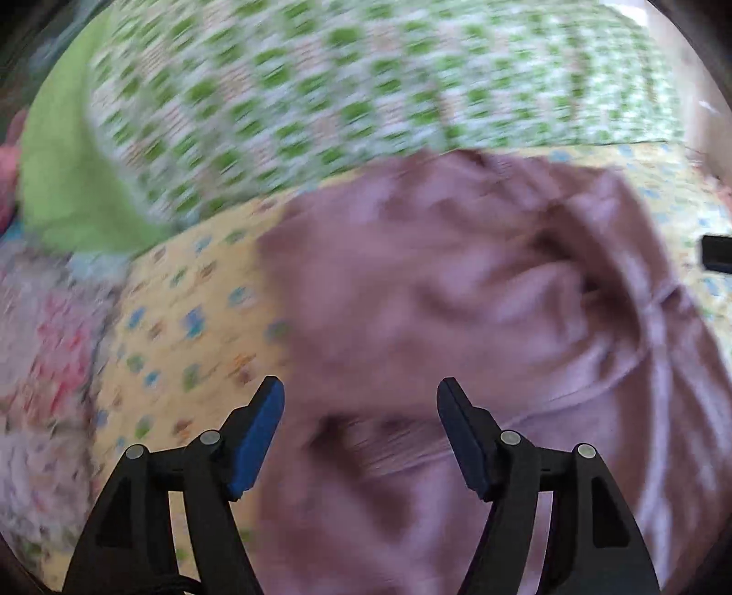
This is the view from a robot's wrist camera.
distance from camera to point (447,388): 10 centimeters.
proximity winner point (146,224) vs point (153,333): Point (153,333).
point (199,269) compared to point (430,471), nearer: Point (430,471).
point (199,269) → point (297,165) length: 17 centimeters.
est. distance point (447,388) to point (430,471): 8 centimeters.
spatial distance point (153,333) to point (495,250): 35 centimeters.
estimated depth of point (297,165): 31 centimeters.
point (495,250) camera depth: 21 centimeters.
